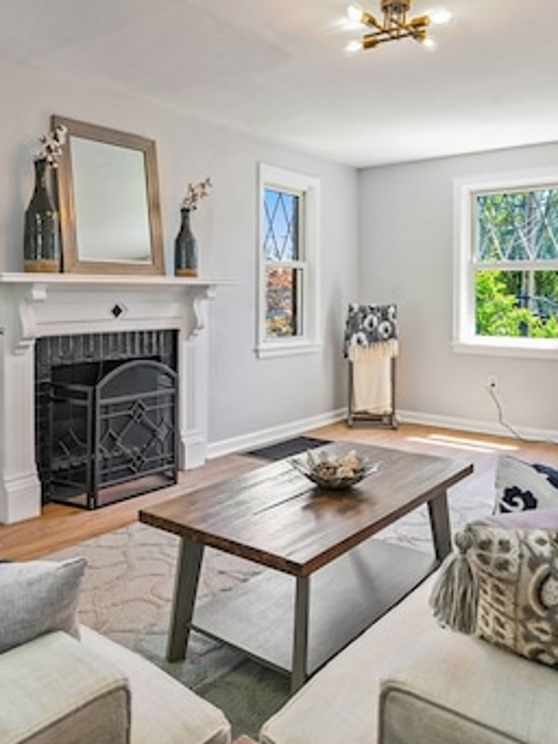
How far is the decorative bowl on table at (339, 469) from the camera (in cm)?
221.1
